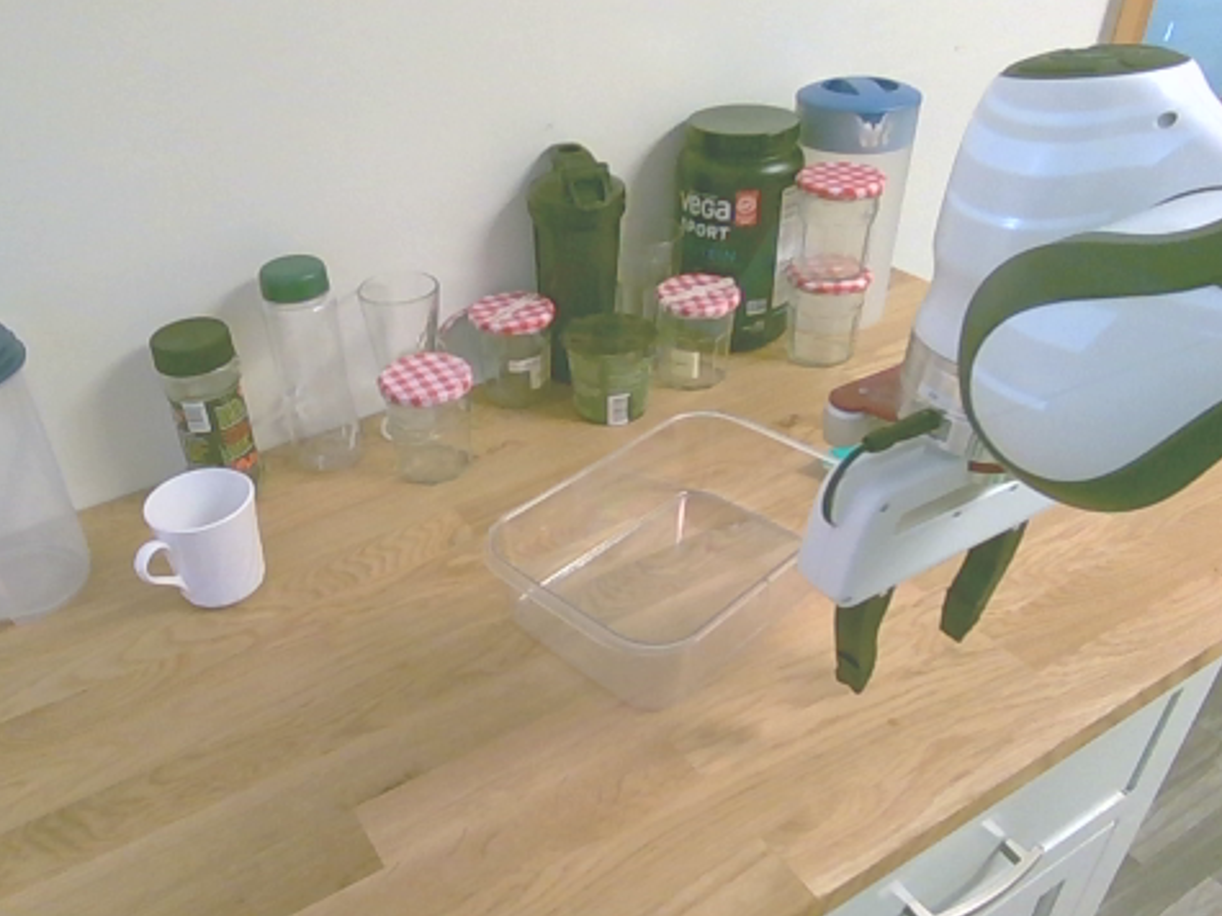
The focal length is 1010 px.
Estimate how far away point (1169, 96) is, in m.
0.39
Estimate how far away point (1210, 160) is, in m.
0.39
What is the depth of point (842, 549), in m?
0.51
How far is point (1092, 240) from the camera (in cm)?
34.6
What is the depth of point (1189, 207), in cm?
37.2
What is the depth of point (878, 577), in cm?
52.7
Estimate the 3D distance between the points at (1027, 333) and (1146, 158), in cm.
11.5
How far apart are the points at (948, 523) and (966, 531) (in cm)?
2.1
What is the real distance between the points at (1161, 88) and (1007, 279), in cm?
10.8
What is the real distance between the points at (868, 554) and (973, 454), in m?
0.07
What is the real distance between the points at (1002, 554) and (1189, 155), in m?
0.26
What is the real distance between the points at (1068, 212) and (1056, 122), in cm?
3.7
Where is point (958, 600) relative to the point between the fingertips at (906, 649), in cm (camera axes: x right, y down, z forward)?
3.4, -3.0, 0.3
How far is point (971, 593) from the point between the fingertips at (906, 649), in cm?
5.2
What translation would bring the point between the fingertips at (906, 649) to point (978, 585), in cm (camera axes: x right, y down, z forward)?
3.8, -4.1, -1.5
